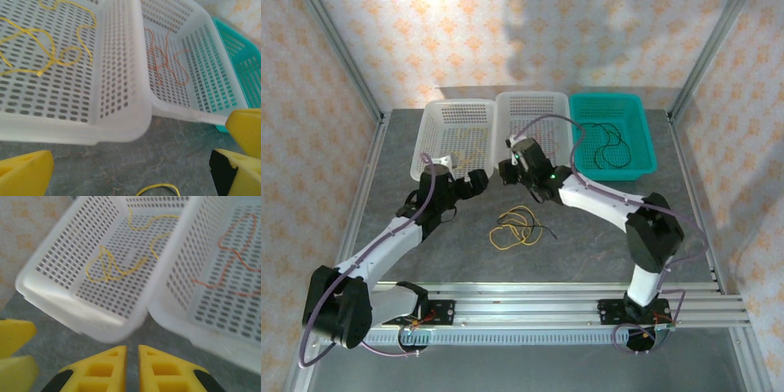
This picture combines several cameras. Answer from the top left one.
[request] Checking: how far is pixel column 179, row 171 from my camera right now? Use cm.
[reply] About 30.5 cm.
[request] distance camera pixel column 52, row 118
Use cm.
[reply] 22.3 cm.
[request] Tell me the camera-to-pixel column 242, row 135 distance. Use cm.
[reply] Roughly 12.0 cm from the viewpoint.
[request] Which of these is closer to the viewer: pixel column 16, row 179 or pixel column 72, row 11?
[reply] Going with pixel column 16, row 179.
